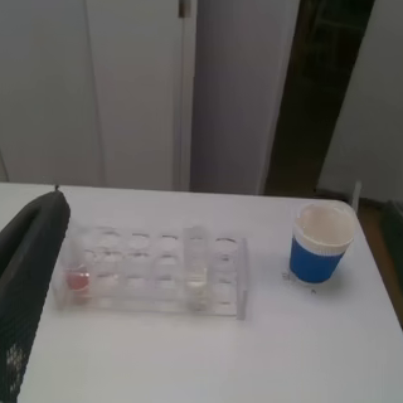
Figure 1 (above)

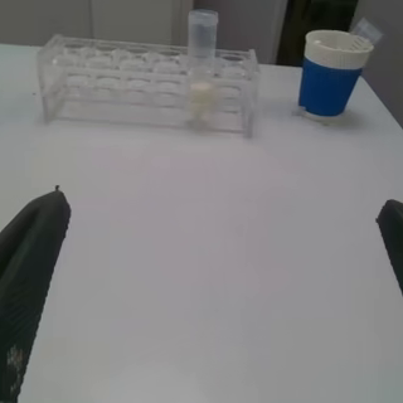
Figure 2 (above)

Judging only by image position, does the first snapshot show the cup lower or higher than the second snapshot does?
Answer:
lower
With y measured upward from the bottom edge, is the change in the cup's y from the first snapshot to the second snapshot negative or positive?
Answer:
positive
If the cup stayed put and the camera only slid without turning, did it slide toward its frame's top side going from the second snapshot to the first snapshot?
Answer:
yes
